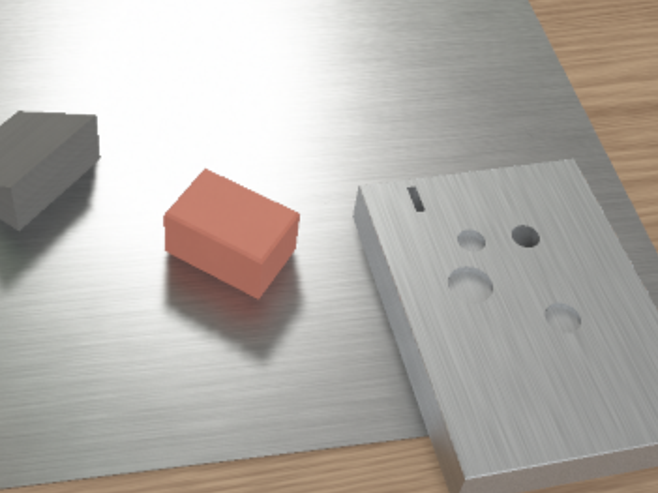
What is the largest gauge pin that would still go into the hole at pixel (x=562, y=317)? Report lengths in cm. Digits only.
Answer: 1.5
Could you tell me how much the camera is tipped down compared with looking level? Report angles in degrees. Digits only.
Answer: 51
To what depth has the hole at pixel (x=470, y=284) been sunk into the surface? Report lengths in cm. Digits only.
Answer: 0.4
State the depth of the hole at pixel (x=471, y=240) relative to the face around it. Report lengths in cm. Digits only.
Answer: 0.4
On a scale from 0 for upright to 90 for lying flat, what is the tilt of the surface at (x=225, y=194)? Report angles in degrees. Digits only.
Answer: 90
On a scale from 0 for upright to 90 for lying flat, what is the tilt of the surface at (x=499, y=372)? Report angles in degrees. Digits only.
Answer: 90
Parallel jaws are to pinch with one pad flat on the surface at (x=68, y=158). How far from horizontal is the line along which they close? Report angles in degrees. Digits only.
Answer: 0
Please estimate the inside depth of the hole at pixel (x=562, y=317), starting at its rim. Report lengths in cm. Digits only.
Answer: 0.3
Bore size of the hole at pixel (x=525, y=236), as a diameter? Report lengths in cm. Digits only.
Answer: 1.3
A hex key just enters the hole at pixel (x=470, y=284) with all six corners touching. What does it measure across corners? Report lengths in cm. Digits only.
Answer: 2.0
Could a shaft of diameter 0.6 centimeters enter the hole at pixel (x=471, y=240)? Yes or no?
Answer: yes
